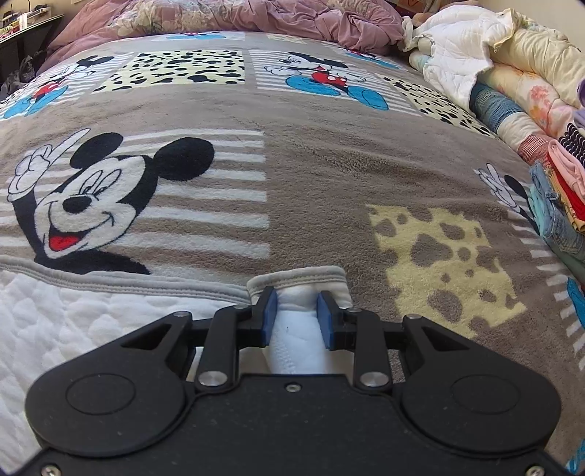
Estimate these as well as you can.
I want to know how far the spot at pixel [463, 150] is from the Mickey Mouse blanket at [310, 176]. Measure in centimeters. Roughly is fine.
Best guess: 31 centimeters.

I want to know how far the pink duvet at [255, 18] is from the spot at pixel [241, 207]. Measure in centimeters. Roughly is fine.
Best guess: 99 centimeters.

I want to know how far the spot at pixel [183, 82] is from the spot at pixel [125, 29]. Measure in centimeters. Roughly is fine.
Best guess: 75 centimeters.

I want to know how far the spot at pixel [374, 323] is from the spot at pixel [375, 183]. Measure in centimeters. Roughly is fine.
Best guess: 18 centimeters.

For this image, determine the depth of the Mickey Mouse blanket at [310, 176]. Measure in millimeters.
It's 227 millimeters away.

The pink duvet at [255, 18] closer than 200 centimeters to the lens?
Yes.

